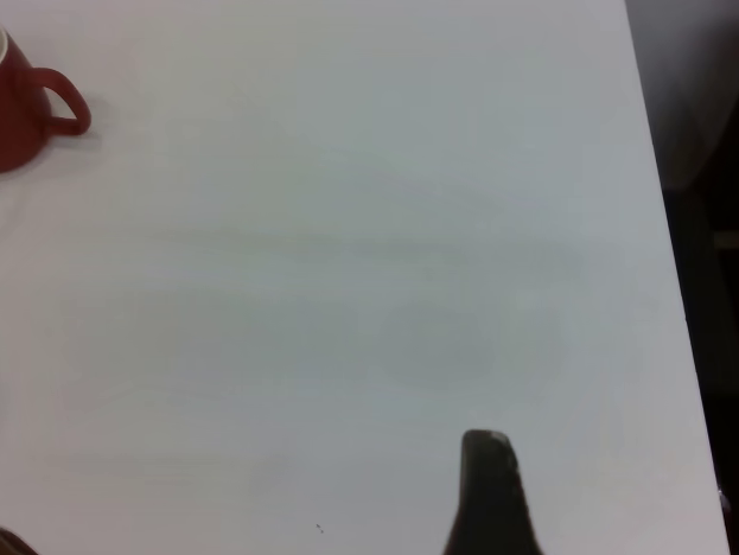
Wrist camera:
How far off is the spot at column 440, row 87 from the spot at column 300, row 499?
A. 360mm
B. 247mm
Answer: A
Checking: how far is the spot at column 275, row 359 from my camera right now?
A. 819mm
B. 494mm
Answer: B
Roughly how far is the spot at column 548, row 170 from the spot at column 275, row 359 in the actual scene?
A. 583mm
B. 267mm
Answer: B
the spot at column 655, row 435 further from lens than the spot at column 440, row 87
A. Yes
B. No
Answer: B
From the spot at column 593, row 265, how far is the spot at column 227, row 343?
A. 274mm
B. 578mm
C. 130mm
Answer: A
the depth at the spot at column 227, row 343?
A. 499mm
B. 972mm
Answer: A
